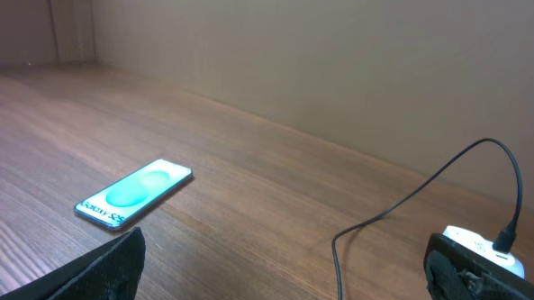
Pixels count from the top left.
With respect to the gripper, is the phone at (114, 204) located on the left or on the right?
Left!
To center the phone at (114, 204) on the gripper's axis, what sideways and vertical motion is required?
Left by 21.0 centimeters, then down by 14.9 centimeters.
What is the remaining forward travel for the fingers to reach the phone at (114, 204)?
Approximately 21.7 centimeters.
